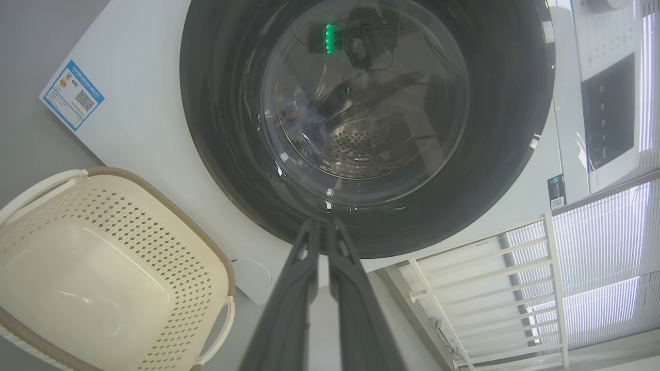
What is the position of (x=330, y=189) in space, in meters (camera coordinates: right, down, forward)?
(0.000, -0.017, 0.447)

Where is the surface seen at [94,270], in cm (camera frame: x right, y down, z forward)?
(-38.3, 11.6, 39.0)

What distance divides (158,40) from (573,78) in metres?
0.553

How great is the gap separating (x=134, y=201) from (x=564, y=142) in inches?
26.02

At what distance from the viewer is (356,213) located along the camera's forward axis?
1.429 ft

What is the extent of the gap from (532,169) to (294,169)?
0.377 m

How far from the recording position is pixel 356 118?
15.11 inches

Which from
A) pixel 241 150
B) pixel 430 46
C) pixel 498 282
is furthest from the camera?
pixel 498 282

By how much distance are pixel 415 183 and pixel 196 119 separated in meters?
0.346

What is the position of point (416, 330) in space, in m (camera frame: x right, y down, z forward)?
(0.621, 0.960, 1.813)

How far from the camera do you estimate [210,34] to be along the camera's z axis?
0.955ft

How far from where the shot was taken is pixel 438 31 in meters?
0.306

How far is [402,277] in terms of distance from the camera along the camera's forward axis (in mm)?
1783

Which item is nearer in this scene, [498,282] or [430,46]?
[430,46]

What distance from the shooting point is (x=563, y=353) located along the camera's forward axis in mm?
2191

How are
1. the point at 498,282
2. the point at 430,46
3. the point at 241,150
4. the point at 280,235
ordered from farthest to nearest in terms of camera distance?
1. the point at 498,282
2. the point at 280,235
3. the point at 241,150
4. the point at 430,46

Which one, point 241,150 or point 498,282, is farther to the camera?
point 498,282

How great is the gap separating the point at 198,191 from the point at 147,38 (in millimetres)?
239

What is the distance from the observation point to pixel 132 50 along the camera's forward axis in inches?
13.05

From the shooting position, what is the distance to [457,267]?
1739mm

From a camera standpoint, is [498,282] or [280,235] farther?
[498,282]

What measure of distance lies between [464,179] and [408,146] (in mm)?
98

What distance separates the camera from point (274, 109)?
0.380m
